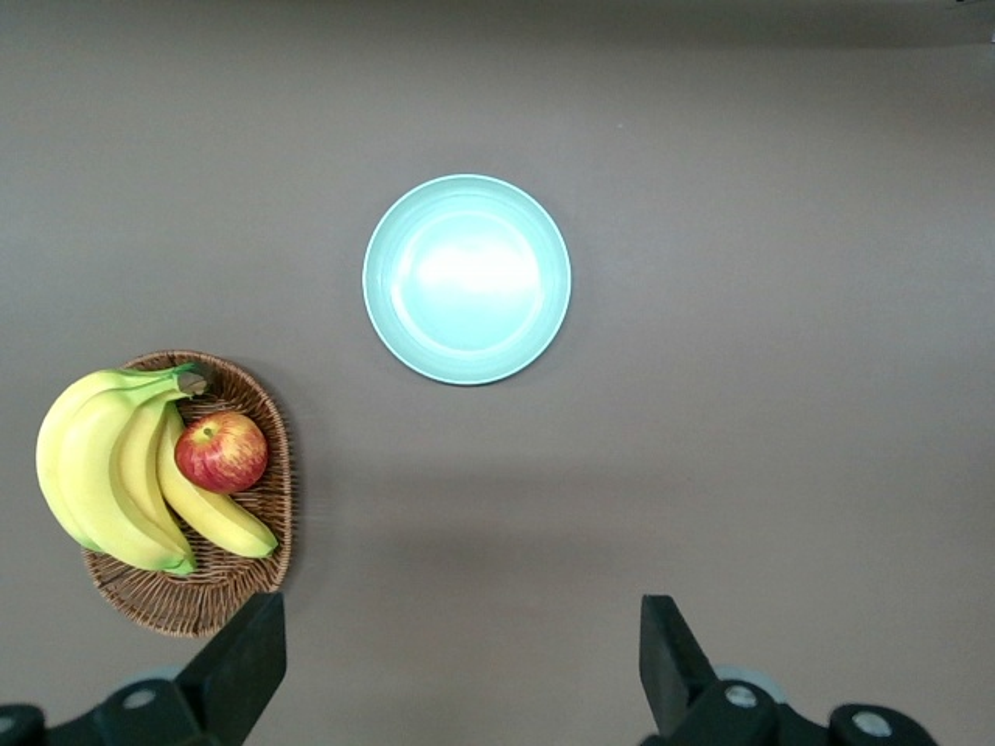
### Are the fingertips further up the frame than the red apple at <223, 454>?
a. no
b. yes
a.

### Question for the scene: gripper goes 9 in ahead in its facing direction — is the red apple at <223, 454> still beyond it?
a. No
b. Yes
b.

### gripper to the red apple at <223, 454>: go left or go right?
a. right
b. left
b.

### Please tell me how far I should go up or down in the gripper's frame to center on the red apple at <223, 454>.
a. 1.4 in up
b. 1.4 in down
b.

